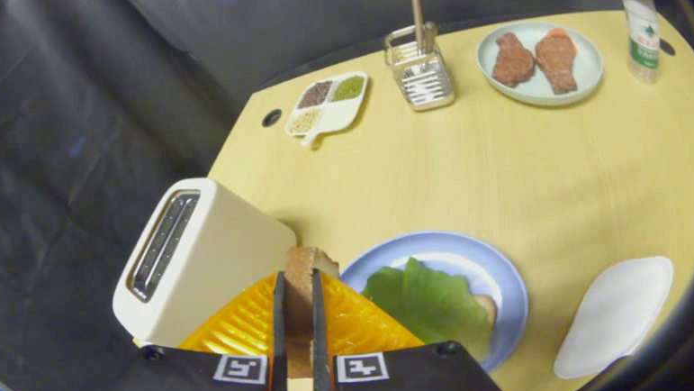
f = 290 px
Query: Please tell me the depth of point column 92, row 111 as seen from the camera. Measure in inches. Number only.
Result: 20.4
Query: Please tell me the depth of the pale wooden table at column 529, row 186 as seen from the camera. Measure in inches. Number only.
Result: 11.7
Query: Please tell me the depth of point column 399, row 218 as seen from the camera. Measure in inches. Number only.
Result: 14.2
